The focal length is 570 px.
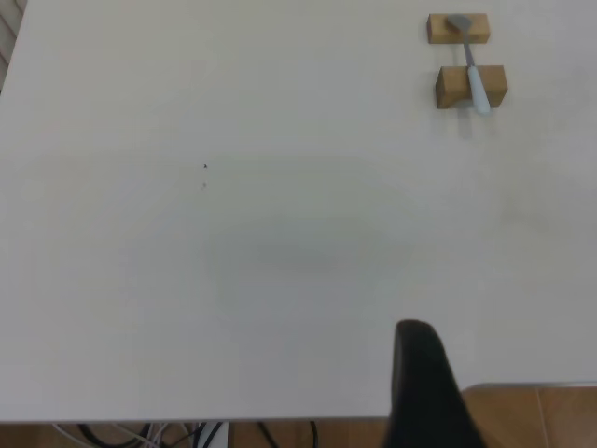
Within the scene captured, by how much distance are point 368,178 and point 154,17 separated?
306 millimetres

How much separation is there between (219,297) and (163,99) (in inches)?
8.82

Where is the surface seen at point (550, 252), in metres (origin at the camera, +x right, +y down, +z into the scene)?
(0.217, 0.019, 0.507)

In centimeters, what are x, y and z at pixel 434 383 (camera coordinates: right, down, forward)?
(2.2, 2.6, 9.7)

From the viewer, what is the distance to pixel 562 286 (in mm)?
494

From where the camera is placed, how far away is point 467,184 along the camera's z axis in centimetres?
53.8

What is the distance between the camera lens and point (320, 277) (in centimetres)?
50.0

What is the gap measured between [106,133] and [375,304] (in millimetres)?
311

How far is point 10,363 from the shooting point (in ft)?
1.544

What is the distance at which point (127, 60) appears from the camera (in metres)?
0.608

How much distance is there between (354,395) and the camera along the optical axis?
456mm

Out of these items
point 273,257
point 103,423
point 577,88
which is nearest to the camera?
point 103,423

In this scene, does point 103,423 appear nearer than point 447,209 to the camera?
Yes

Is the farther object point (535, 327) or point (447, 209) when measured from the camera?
point (447, 209)

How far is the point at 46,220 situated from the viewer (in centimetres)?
52.7

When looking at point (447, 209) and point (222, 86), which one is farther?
point (222, 86)

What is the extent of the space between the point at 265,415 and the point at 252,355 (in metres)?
0.049

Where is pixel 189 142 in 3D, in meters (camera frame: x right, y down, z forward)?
(-0.113, -0.087, 0.563)

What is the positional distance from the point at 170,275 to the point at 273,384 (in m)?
0.132

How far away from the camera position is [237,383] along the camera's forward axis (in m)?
0.461

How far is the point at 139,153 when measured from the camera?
55.7 centimetres

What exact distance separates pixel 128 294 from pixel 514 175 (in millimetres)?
369

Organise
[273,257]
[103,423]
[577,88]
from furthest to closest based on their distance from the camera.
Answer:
[577,88] → [273,257] → [103,423]
